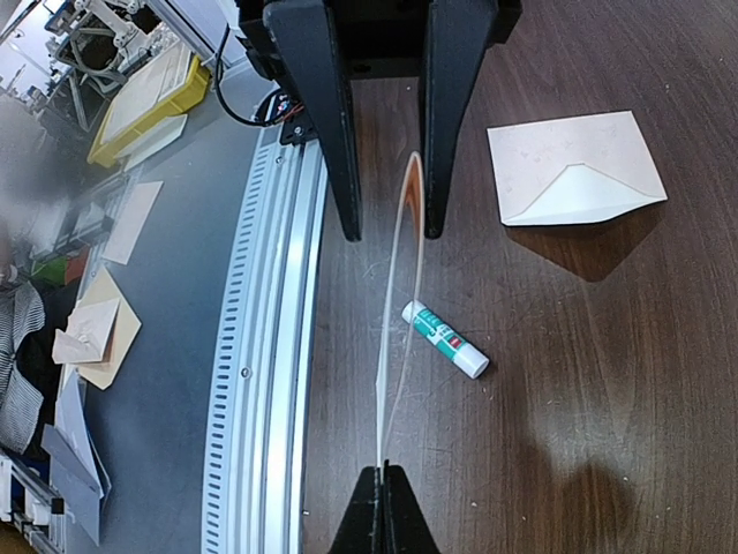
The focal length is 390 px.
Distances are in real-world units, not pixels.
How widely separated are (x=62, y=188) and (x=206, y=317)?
2.551ft

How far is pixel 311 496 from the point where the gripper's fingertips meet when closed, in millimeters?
272

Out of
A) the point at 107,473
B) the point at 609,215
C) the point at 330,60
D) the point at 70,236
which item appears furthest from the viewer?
the point at 70,236

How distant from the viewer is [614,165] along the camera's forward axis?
1.033 ft

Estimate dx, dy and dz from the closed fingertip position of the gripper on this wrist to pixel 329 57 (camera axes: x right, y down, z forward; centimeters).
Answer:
(-1.5, -11.8, 0.9)

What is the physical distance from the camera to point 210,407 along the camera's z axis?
391 millimetres

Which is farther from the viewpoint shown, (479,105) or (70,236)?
(70,236)

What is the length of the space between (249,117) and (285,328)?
37.7 centimetres

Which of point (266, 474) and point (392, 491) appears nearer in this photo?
point (392, 491)

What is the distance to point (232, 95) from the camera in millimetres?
637

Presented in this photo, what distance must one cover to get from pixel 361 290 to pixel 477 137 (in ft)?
0.660

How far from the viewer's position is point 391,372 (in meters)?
0.332

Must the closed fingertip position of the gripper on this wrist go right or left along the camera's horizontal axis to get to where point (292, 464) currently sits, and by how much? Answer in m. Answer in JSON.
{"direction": "left", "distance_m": 0.079}

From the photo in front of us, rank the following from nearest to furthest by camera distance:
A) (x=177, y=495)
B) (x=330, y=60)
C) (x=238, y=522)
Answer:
(x=330, y=60) → (x=238, y=522) → (x=177, y=495)

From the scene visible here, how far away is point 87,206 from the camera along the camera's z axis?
0.714 m

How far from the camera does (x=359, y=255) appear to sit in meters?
0.391

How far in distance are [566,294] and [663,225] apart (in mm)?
114

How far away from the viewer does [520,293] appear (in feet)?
1.023

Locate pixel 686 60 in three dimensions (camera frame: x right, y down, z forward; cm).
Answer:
(37.4, -25.6, 31.5)

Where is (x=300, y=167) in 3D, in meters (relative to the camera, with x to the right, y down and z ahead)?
(-0.094, -0.134, 0.476)

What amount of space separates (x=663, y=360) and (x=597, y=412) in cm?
6.8

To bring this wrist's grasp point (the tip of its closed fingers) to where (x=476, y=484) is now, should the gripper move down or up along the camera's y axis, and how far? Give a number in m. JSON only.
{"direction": "down", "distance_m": 0.108}

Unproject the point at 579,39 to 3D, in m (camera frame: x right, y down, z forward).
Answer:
(0.258, -0.295, 0.385)

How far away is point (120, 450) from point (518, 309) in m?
0.533

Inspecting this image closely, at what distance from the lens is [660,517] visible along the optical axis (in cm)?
19.8

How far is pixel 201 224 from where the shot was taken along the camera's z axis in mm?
518

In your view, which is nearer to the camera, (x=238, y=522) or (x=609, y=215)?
(x=609, y=215)
